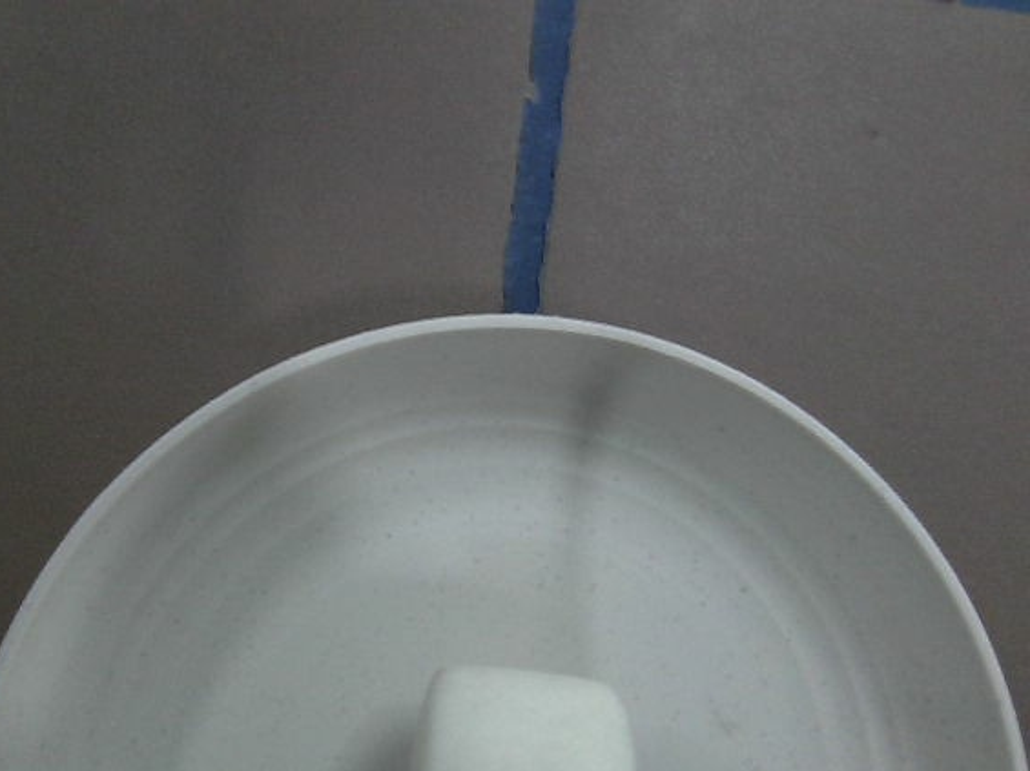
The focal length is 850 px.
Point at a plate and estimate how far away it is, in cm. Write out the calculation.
Location: (228, 602)
Edges: (30, 595), (965, 595)
Size in pixels = 965 − 30 = 935 px
True size ≈ 18.6 cm
Depth = focal length × true size ÷ size in pixels = 850 × 18.6 ÷ 935 = 16.9 cm
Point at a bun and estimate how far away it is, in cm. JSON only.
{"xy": [524, 764], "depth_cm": 13.4}
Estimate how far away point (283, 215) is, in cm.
19.7
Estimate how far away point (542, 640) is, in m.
0.186
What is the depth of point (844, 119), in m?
0.209
